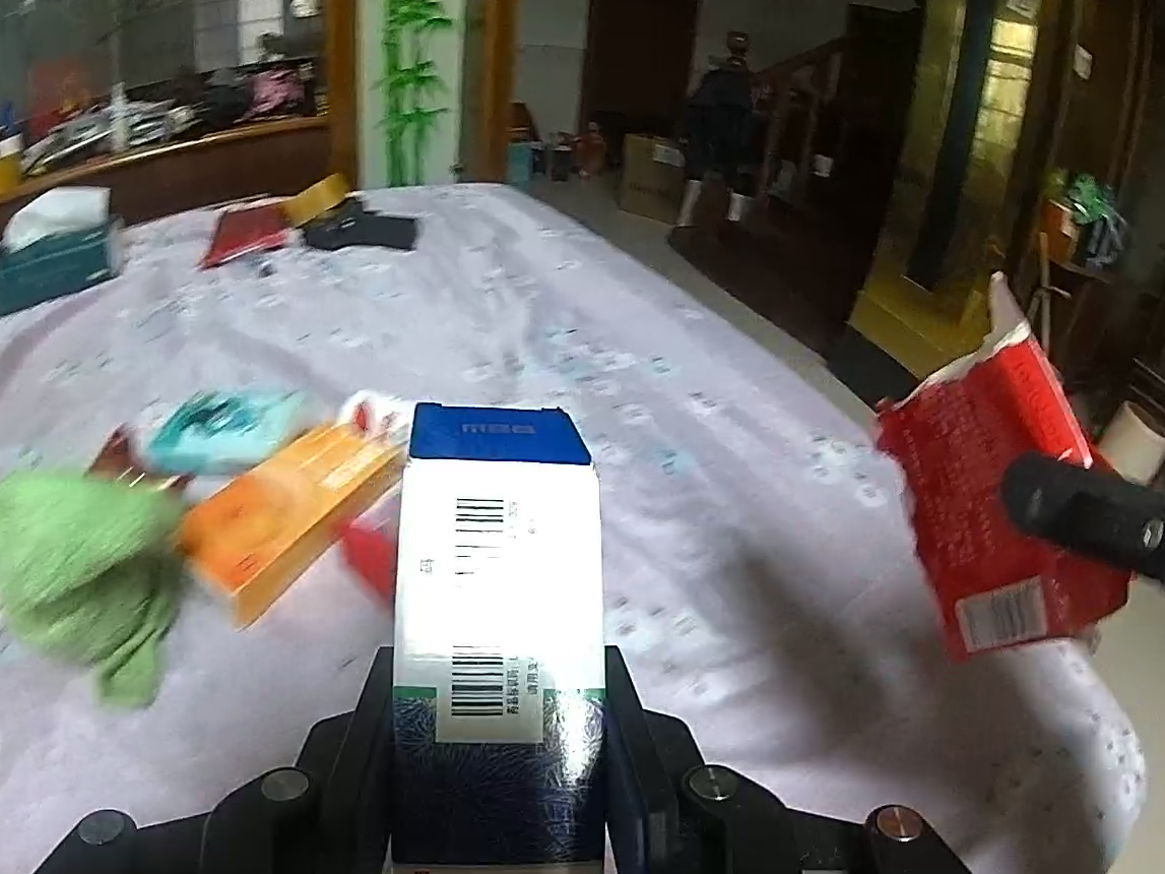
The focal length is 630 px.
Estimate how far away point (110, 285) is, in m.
0.486
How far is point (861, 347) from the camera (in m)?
1.873
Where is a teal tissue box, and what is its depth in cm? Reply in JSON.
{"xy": [60, 265], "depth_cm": 45.6}
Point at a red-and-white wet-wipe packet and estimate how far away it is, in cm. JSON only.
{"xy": [1002, 586], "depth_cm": 12.0}
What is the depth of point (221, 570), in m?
0.211
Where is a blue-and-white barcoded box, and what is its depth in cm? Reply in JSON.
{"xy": [501, 627], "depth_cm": 9.9}
